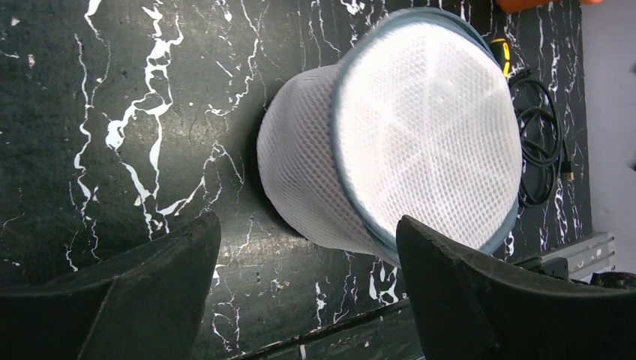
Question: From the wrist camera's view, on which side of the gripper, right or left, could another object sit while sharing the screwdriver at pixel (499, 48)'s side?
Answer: Right

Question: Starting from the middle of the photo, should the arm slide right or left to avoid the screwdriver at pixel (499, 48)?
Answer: Left

